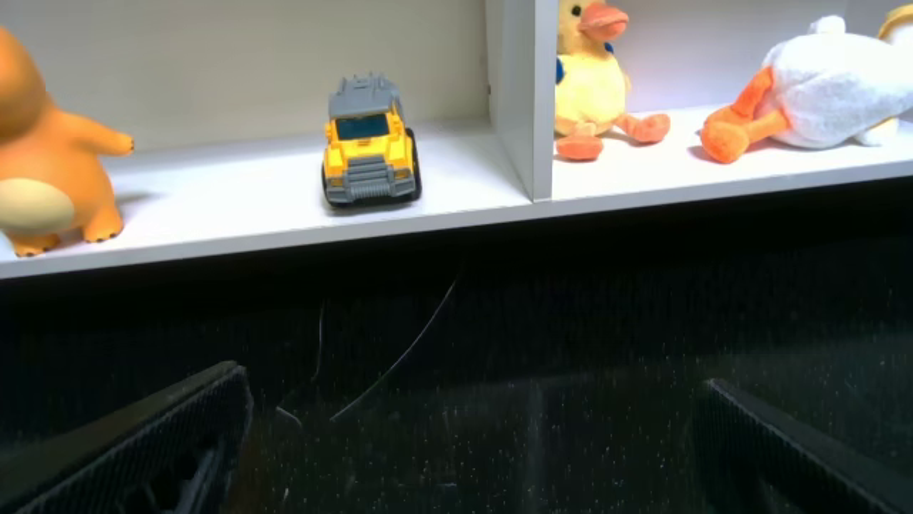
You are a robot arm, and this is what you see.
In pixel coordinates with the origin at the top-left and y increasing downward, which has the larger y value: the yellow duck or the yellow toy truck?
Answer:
the yellow toy truck
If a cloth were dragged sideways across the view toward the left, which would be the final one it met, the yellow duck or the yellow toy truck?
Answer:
the yellow toy truck
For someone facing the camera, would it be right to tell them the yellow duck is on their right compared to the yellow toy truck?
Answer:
no
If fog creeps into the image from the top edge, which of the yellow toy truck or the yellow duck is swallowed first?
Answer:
the yellow duck
